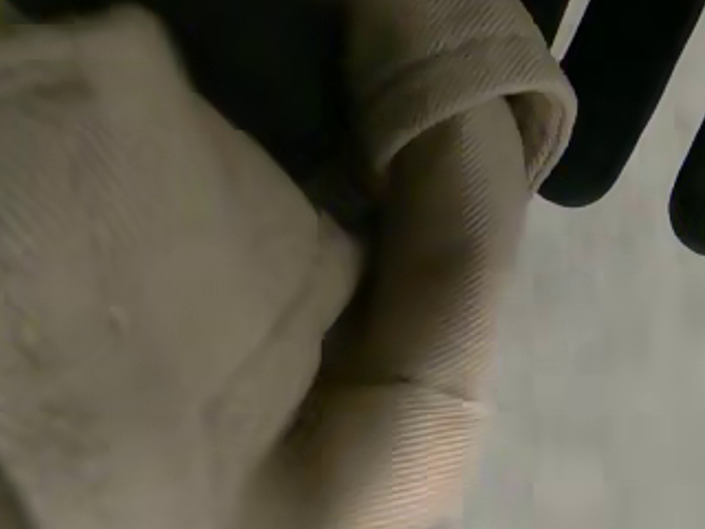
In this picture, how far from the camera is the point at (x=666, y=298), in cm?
49.7 cm
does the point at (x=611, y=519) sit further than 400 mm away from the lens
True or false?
true
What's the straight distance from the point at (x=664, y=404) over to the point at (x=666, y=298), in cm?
6.2 cm
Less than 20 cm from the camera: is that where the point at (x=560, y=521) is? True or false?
false
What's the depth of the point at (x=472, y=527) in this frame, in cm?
51.7 cm
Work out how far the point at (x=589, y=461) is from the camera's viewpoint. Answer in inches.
19.7 in
